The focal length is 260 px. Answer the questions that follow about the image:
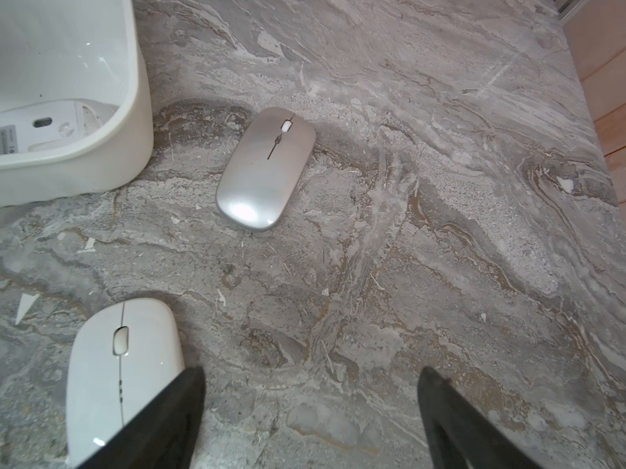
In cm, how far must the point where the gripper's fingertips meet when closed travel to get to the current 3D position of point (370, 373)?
12.9

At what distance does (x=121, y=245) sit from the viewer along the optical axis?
19.7 cm

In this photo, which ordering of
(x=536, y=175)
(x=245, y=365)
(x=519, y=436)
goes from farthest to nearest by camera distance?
(x=536, y=175) > (x=519, y=436) > (x=245, y=365)

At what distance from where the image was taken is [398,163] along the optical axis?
26.8cm

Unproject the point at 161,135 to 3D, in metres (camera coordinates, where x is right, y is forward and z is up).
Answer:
(-0.132, 0.228, 0.081)

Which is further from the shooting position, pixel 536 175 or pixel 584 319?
pixel 536 175

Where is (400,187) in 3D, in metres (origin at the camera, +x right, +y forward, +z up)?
(0.086, 0.260, 0.043)

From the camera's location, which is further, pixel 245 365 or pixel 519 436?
pixel 519 436

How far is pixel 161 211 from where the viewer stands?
0.21 metres

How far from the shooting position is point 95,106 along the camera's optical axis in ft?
0.63

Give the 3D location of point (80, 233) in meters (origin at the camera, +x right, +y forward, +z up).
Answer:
(-0.174, 0.194, 0.001)

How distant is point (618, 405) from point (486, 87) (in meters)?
0.33

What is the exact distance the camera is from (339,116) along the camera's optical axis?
27.0 centimetres

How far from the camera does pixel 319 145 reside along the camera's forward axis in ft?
0.84

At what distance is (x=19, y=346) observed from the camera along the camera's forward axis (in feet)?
0.56

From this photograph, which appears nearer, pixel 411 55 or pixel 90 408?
pixel 90 408

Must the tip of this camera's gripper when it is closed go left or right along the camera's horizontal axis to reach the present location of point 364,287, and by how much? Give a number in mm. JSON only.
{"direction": "right", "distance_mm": 43}

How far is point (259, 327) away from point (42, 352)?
0.460ft

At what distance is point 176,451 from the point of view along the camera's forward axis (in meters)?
0.08

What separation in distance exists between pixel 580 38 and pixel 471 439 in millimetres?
636

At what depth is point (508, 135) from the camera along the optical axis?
309 millimetres

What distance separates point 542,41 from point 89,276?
0.60m

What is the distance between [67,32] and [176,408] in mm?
305

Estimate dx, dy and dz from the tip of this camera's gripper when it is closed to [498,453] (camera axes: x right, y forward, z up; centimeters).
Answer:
(4.1, -3.8, 0.5)

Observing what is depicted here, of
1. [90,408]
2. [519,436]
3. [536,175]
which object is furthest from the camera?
[536,175]

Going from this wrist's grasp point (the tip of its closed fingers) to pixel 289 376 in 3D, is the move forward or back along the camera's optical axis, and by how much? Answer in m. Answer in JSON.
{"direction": "forward", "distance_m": 0.098}

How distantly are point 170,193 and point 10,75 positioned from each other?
16.7 cm
